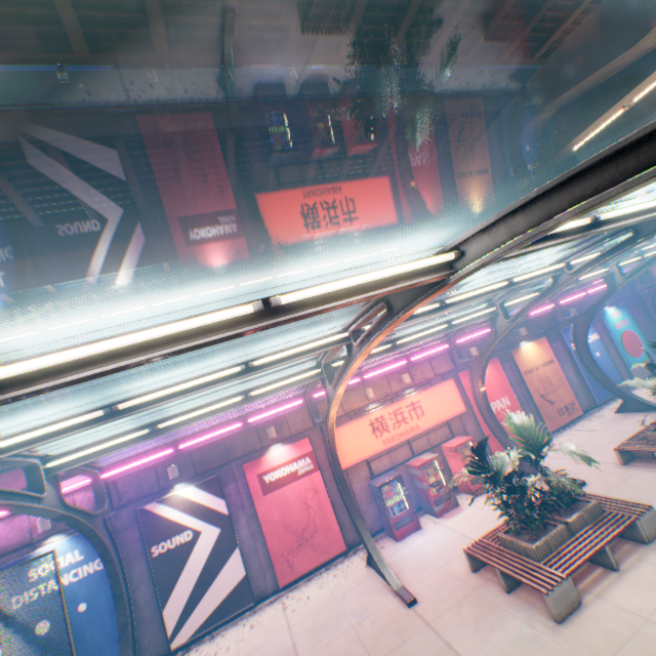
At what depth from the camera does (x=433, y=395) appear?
14.9 metres

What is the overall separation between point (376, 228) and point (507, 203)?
8.03 m

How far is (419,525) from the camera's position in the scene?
485 inches

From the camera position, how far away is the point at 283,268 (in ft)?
66.3

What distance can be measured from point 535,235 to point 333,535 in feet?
42.0

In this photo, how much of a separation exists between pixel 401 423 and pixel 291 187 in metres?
11.8

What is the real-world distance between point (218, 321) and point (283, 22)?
33.1 ft

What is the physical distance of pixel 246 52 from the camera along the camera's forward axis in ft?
30.3

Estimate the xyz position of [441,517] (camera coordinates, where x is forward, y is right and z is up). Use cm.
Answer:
(1252, 432, -722)

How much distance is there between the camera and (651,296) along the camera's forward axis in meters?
19.4

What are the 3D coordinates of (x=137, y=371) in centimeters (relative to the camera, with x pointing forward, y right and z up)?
(3166, -1835, -420)

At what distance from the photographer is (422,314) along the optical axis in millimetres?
8039

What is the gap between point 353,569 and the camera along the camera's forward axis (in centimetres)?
1127

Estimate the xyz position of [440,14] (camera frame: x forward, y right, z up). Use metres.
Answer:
(10.34, 3.54, 9.88)

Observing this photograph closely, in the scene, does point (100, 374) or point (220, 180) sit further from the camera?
point (220, 180)

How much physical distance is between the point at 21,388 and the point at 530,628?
9.64 m

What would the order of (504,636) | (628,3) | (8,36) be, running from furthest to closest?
(628,3) > (8,36) > (504,636)

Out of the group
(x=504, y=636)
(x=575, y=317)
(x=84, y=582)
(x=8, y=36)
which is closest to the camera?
(x=504, y=636)

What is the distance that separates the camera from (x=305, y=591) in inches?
433

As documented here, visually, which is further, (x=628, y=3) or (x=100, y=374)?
(x=628, y=3)

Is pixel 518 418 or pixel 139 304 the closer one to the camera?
pixel 518 418

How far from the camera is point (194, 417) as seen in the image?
8.62 m

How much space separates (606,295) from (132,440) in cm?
1946
